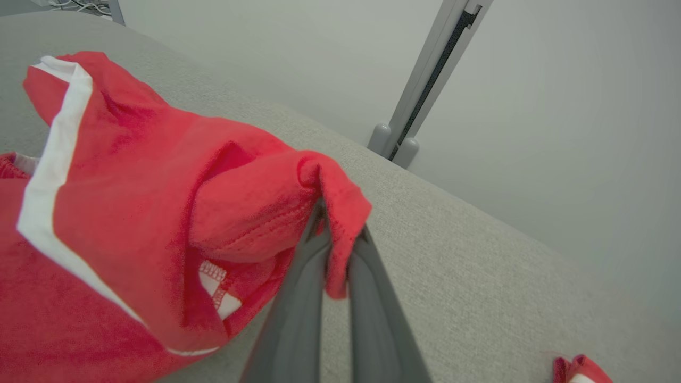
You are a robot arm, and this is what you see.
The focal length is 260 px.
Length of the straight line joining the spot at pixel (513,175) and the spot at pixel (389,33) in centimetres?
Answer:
They're about 35.7cm apart.
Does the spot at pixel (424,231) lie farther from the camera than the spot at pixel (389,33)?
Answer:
no
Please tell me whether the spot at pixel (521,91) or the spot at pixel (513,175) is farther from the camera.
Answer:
The spot at pixel (513,175) is the more distant one.
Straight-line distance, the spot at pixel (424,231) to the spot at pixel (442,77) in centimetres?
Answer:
Approximately 33.4cm.
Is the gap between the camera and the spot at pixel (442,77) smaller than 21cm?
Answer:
no
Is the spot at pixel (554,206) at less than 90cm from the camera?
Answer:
yes
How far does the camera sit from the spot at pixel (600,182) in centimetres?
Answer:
Around 42.7cm.
